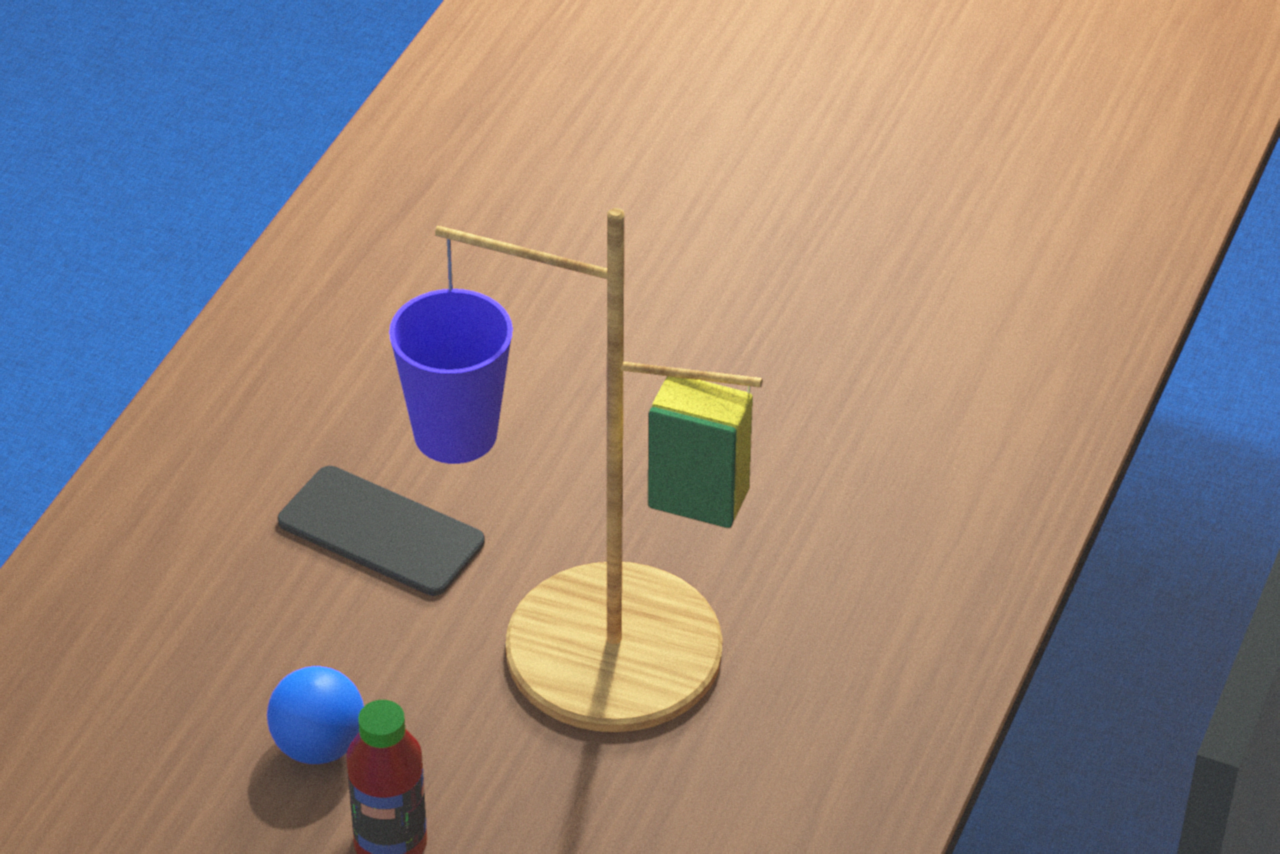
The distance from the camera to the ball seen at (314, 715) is 2.19m.
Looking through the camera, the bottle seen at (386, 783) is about 2.11m away.
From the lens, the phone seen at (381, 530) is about 2.38m away.
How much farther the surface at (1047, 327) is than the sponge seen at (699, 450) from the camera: 0.47m.
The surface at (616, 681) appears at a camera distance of 2.27m.
